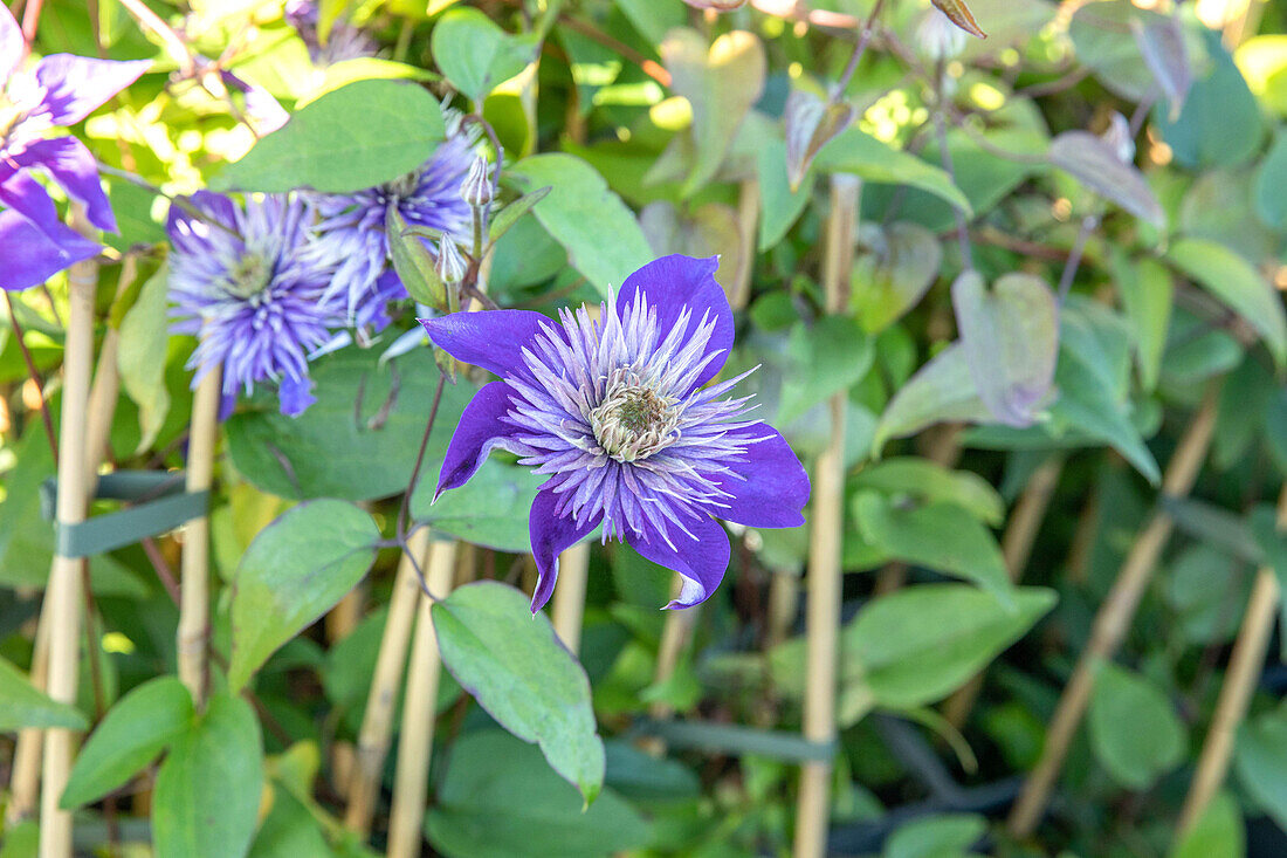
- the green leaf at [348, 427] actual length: 9 cm.
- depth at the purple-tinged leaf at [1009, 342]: 48 cm.
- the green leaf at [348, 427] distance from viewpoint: 45 cm.
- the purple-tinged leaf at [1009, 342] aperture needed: 4 cm.
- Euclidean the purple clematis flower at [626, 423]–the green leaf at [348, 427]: 16 cm.
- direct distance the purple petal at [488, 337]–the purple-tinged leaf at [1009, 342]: 25 cm.
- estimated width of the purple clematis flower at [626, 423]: 11 cm.
